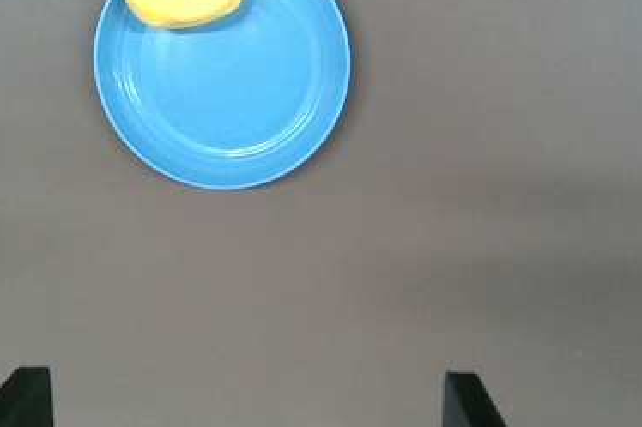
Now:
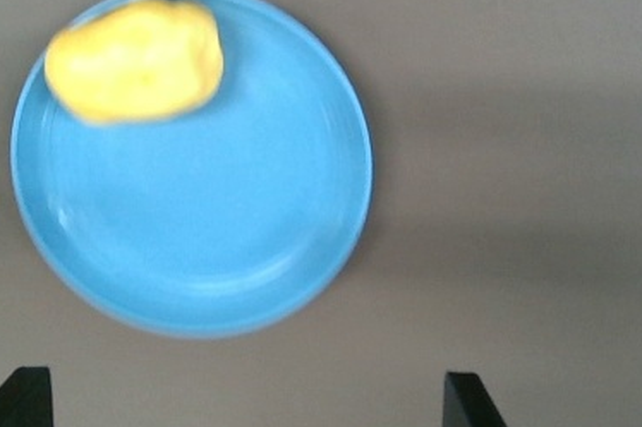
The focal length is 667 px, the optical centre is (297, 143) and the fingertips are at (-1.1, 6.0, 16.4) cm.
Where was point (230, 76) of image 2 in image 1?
out of view
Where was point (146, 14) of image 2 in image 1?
out of view
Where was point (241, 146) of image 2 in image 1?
[256, 49]
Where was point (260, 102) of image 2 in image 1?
[270, 17]
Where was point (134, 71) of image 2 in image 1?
out of view
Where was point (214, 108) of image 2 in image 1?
[238, 22]
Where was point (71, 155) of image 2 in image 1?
[135, 54]
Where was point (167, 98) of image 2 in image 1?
[206, 6]
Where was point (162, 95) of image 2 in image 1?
[203, 2]
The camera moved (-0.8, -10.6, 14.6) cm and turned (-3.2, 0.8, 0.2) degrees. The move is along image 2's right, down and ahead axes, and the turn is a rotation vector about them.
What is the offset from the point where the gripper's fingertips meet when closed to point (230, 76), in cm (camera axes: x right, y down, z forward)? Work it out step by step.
Match in image 1: out of view, so can't triangulate
Depth by eye: about 36.8 cm
Right of the camera = (x - centre x) * depth / focal length = (230 - 297) * 36.8 / 667 = -3.7 cm
Down from the camera = (y - centre y) * depth / focal length = (76 - 143) * 36.8 / 667 = -3.7 cm
From the fingertips = (right, down, depth) - fingertips = (-3.7, -3.7, 36.8) - (-1.1, 6.0, 16.4) = (-2.6, -9.7, 20.4) cm
Would the fingertips close on that exact spot? no
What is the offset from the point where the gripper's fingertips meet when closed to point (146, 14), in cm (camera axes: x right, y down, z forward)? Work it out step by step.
Match in image 1: out of view, so can't triangulate
Depth by eye: about 32.5 cm
Right of the camera = (x - centre x) * depth / focal length = (146 - 297) * 32.5 / 667 = -7.4 cm
Down from the camera = (y - centre y) * depth / focal length = (14 - 143) * 32.5 / 667 = -6.3 cm
From the fingertips = (right, down, depth) - fingertips = (-7.4, -6.3, 32.5) - (-1.1, 6.0, 16.4) = (-6.3, -12.3, 16.1) cm
Would the fingertips close on that exact spot? no
